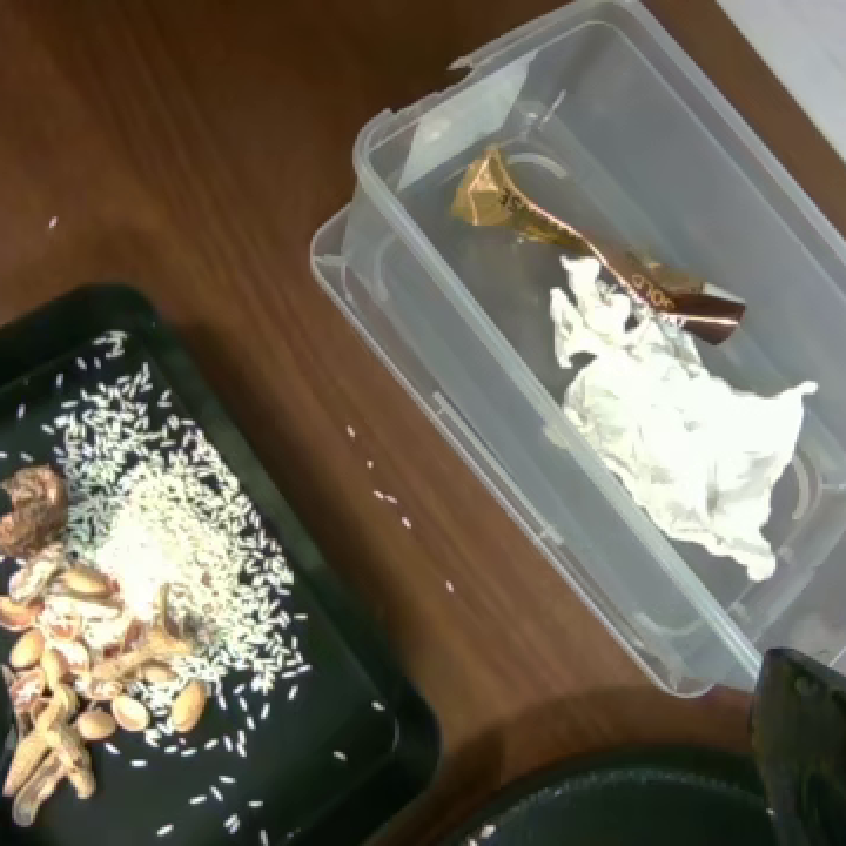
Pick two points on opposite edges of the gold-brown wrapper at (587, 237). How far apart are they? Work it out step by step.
Physical size ≈ 17.0 cm
Endpoints: (464, 176), (742, 315)
Size in pixels = √((742 − 464)² + (315 − 176)²) = 311 px
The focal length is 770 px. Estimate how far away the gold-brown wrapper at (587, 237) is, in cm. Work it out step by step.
Distance from the camera = focal length × physical size / size in pixels = 770 × 17.0 / 311 = 42.1 cm
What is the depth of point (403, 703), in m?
0.36
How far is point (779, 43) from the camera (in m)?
0.53
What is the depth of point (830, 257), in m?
0.38
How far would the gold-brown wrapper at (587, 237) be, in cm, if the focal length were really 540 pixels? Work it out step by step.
Distance from the camera = focal length × physical size / size in pixels = 540 × 17.0 / 311 = 29.5 cm
